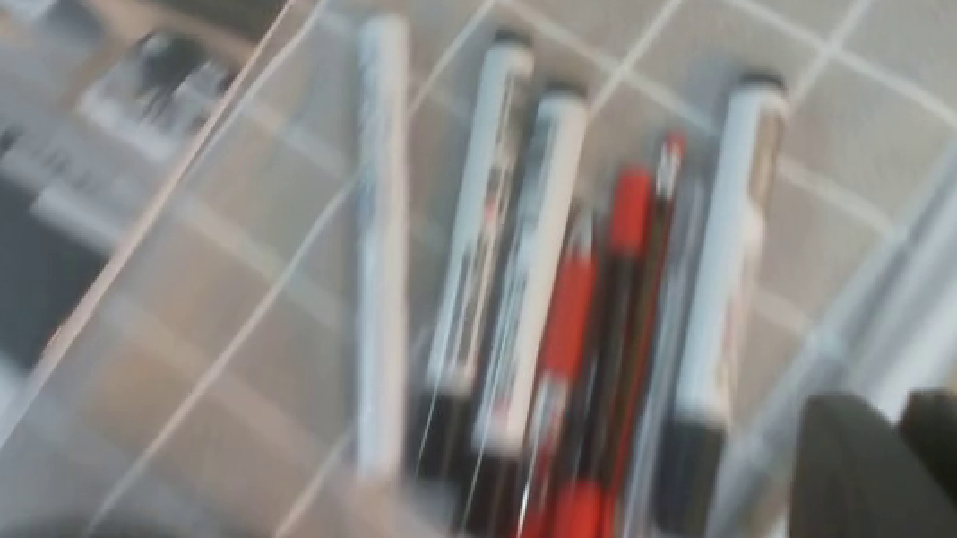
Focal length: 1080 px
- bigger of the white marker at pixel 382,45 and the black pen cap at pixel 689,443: the white marker
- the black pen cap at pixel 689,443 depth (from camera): 30 cm
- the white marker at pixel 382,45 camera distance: 33 cm
